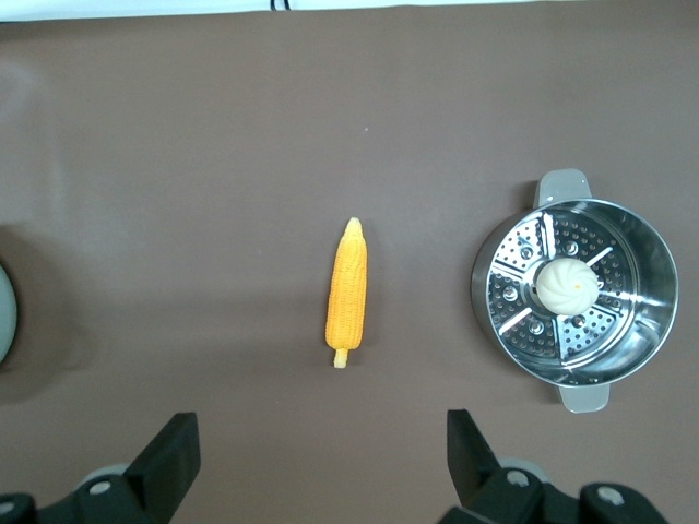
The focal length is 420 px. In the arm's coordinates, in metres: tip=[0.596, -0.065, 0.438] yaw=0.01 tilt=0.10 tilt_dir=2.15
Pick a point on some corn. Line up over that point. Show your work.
Corn: pixel (350, 297)
Going straight down, the gripper lands at: (357, 297)
Offset right in the image: about -0.011 m
Offset up in the image: about 0.001 m
Image right, in the arm's axes = (cos(yaw), sin(yaw)) = (cos(0.01), sin(0.01)) = (1.000, 0.010)
Image up, in the arm's axes = (-sin(yaw), cos(yaw)) = (-0.010, 1.000)
Move = offset right * image right + offset up * image up = -0.011 * (1.000, 0.010) + 0.001 * (-0.010, 1.000) = (-0.011, 0.001) m
New position = tip + move = (0.596, -0.065) + (-0.011, 0.001) = (0.585, -0.064) m
Length of the move = sqrt((-0.011)^2 + 0.001^2) = 0.011 m
Lined up already (within 0.02 m)? 0.011 < 0.02, so yes
